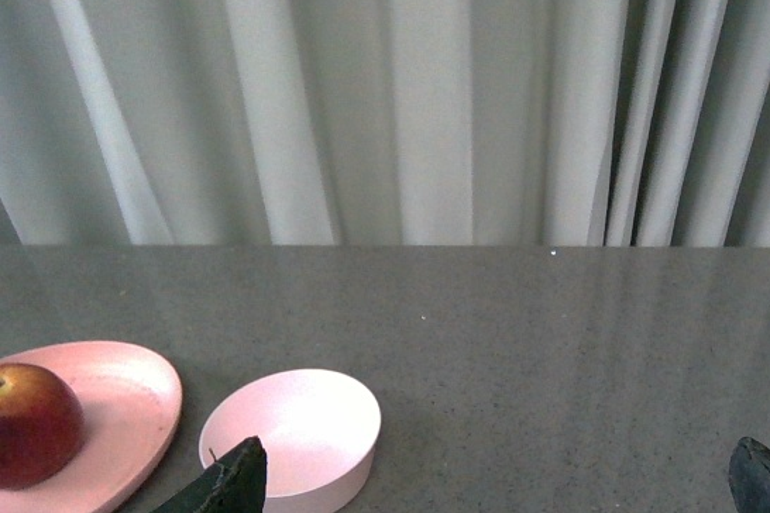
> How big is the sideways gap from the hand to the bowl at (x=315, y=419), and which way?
The arm's lateral step to align the jaws with the bowl at (x=315, y=419) is 0.115 m to the left.
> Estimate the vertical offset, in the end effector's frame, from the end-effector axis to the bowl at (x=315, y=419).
The up/down offset of the bowl at (x=315, y=419) from the tool axis, in the tool frame, is 0.209 m down.
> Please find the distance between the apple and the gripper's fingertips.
The distance from the fingertips to the apple is 0.399 m.
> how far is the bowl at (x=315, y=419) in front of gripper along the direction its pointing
Depth-wise, along the approach, the bowl at (x=315, y=419) lies in front of the fingers by 0.265 m.
